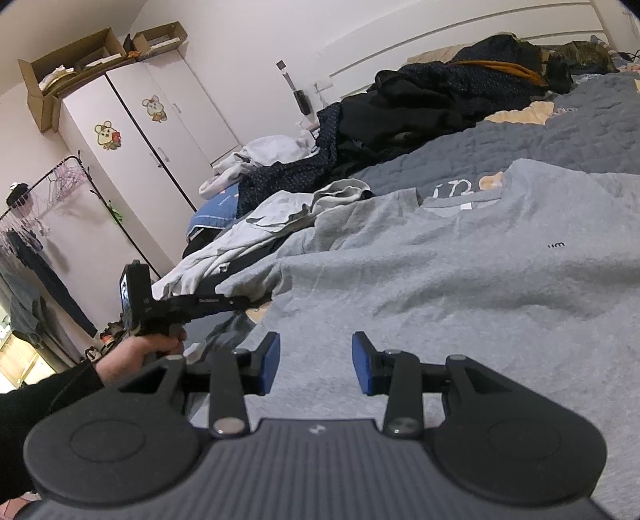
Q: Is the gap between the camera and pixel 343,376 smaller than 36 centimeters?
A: Yes
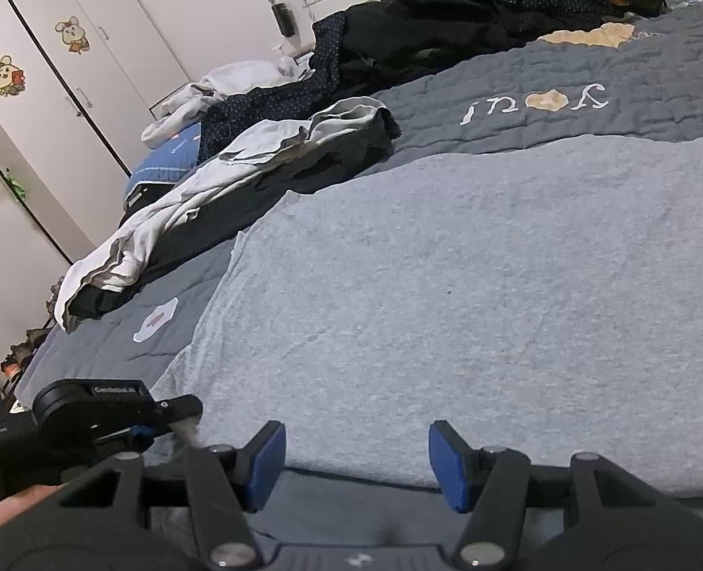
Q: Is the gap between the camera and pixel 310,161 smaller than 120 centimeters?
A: Yes
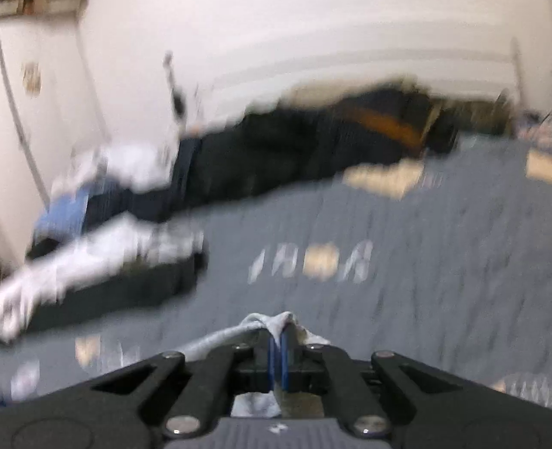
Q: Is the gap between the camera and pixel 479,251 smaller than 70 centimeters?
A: Yes
